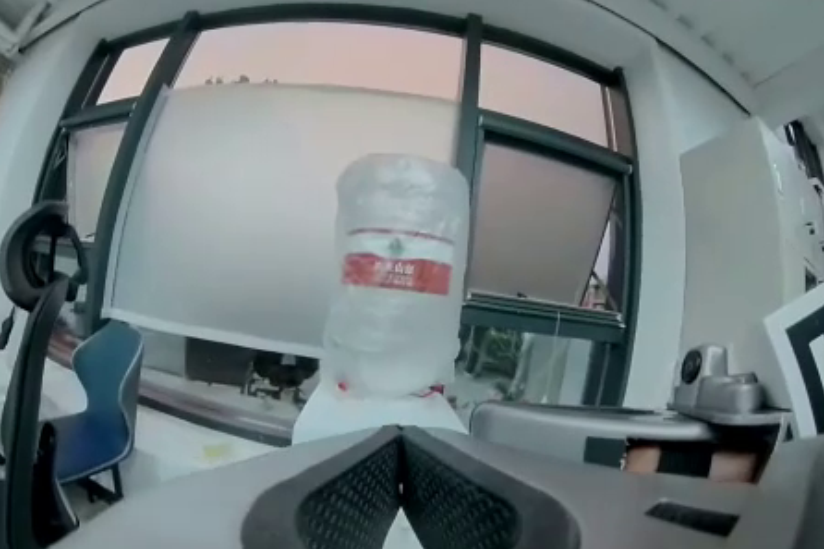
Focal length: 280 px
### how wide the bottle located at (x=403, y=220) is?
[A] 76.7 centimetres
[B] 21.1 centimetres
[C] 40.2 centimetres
[B] 21.1 centimetres

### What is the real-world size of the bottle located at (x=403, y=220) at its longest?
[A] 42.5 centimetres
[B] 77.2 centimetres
[A] 42.5 centimetres

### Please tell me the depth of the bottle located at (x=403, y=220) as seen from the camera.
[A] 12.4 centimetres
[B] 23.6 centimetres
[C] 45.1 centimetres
[C] 45.1 centimetres

